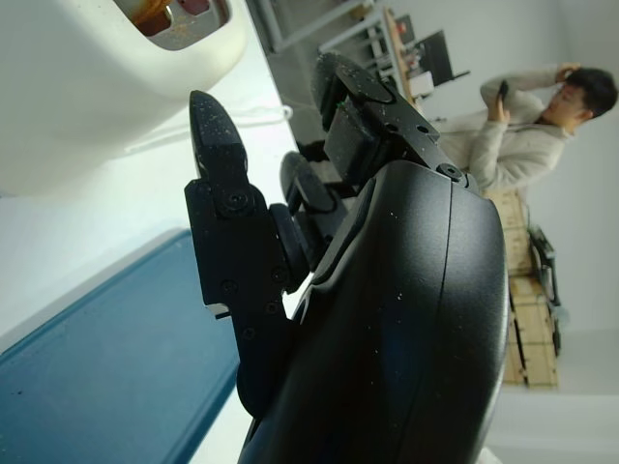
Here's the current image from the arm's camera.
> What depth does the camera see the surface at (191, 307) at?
That's 0.28 m.
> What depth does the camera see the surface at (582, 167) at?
That's 2.10 m.
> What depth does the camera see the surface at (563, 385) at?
That's 2.14 m.
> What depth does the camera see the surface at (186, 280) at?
That's 0.28 m.
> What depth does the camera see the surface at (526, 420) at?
That's 2.17 m.
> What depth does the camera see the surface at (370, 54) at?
That's 2.82 m.
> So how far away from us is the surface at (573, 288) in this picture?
It's roughly 2.27 m from the lens.
